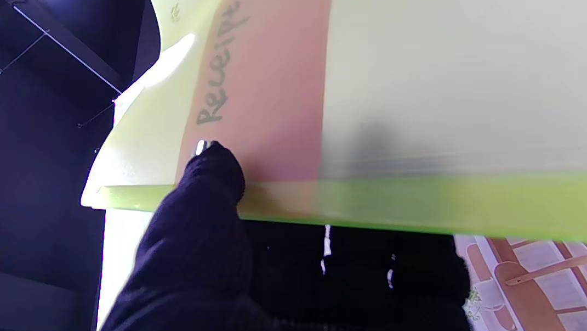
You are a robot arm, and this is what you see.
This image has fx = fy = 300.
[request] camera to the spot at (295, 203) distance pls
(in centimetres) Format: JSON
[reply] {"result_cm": 11.6}
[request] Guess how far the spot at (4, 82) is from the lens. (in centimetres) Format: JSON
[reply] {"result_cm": 246.8}
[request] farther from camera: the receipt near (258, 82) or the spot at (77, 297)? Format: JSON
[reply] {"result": "spot at (77, 297)"}
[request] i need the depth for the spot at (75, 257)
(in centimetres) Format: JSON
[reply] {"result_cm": 251.5}
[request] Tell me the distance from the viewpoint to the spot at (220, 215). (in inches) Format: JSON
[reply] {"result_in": 3.1}
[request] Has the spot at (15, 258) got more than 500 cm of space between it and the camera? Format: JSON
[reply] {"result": false}
